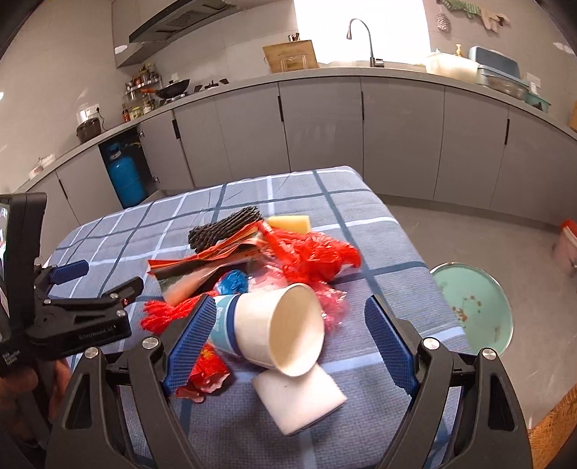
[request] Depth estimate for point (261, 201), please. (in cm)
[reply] Roughly 42.8 cm from the viewpoint.
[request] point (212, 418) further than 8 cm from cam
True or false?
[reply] True
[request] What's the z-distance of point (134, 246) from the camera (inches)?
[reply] 14.6 in.
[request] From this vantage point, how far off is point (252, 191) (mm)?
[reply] It's roughly 464 mm from the lens.
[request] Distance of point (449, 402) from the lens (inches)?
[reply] The camera is 4.5 in from point (449, 402).
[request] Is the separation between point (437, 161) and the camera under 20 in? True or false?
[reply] False
